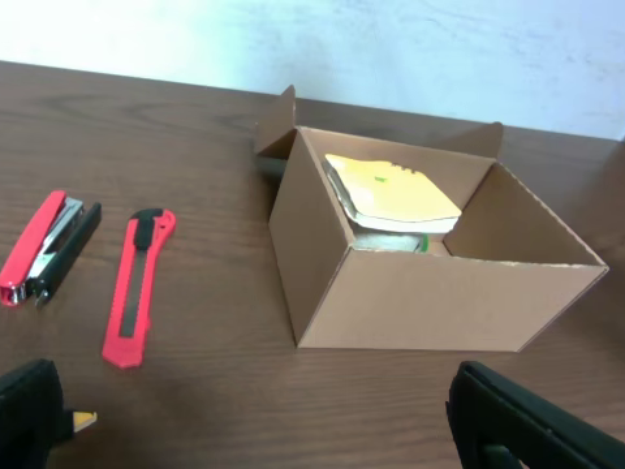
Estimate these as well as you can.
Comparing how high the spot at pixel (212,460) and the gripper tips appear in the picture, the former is lower.
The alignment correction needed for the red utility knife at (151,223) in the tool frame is 8.1 centimetres to the left and 6.9 centimetres down.
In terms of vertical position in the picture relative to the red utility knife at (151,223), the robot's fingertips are further down.
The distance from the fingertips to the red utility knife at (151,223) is 26.2 centimetres.
